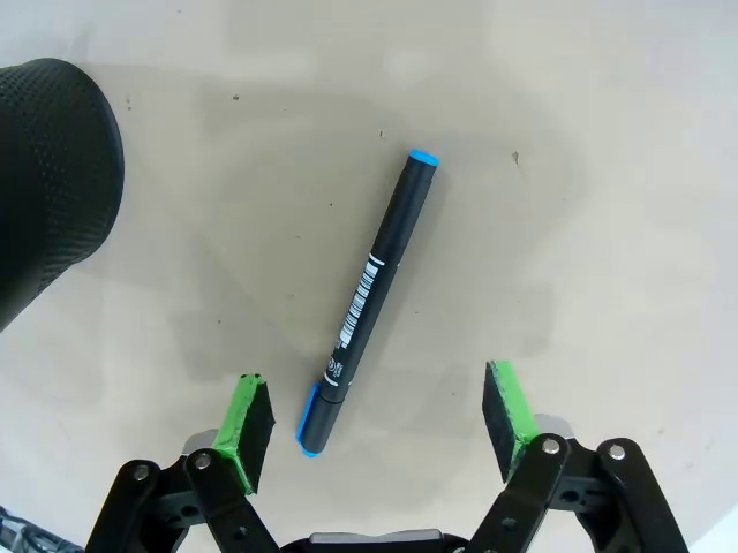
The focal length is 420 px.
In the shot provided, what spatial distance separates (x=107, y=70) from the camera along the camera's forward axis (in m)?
0.104

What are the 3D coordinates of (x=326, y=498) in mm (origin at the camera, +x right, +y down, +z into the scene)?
(-23, 113, 204)

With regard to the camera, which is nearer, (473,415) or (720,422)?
(473,415)

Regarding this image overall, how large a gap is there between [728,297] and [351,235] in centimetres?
19.1

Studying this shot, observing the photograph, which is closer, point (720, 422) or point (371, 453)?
point (371, 453)

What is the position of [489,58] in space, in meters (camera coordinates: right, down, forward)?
(0.036, -0.069, 0.110)

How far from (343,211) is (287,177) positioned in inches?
0.81

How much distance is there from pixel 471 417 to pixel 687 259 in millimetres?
122

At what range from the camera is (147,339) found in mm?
152

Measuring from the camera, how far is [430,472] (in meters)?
0.196

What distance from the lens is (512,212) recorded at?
0.441 ft

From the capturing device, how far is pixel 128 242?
13.2 cm

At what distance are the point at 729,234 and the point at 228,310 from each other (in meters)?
0.220

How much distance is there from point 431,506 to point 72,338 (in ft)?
0.671

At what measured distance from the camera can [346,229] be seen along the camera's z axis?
0.443ft

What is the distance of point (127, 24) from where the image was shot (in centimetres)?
9.7

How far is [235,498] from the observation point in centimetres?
8.2

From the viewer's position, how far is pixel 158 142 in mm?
117

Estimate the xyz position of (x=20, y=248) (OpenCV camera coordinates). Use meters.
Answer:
(-0.086, -0.010, 0.077)

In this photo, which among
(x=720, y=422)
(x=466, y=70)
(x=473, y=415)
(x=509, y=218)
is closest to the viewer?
(x=466, y=70)

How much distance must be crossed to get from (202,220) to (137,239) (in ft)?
0.088

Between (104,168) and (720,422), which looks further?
(720,422)

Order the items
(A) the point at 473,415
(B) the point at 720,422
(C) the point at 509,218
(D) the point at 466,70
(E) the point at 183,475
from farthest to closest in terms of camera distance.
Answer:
(B) the point at 720,422
(A) the point at 473,415
(C) the point at 509,218
(D) the point at 466,70
(E) the point at 183,475
